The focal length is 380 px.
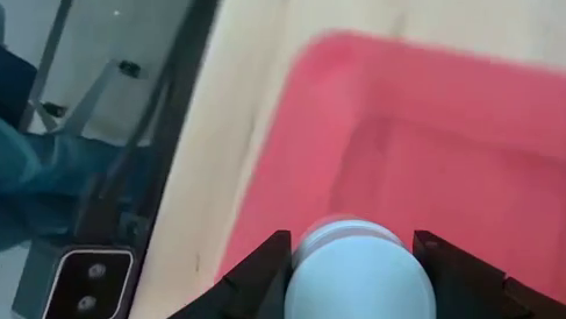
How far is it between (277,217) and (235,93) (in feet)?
0.273

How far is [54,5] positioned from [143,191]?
195.0cm

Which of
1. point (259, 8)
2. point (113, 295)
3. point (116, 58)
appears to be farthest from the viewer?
point (116, 58)

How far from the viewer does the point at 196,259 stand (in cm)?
22.9

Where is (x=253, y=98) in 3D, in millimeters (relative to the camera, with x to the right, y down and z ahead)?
(-17, -37, 234)

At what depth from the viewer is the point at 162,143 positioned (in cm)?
25.6

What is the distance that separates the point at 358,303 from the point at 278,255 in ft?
0.069

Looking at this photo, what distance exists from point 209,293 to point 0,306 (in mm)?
1818

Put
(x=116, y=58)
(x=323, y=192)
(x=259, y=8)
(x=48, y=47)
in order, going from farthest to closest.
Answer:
(x=48, y=47), (x=116, y=58), (x=259, y=8), (x=323, y=192)

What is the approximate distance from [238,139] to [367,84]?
8.9 cm

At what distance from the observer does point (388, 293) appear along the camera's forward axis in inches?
3.16

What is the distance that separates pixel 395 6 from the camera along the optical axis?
207mm

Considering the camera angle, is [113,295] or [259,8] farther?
[259,8]

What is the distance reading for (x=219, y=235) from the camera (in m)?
0.226

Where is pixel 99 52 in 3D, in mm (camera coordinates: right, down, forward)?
(-740, -430, 1635)

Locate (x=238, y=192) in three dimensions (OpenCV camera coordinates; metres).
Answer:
(-0.025, 0.020, 0.226)

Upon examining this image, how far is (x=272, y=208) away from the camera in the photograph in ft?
0.682

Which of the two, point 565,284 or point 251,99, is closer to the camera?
point 565,284

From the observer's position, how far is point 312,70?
156 millimetres

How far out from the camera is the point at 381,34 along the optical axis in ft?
0.680

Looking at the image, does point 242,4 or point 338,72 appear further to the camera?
point 242,4

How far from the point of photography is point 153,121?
0.254m

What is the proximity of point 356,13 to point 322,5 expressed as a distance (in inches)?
0.88
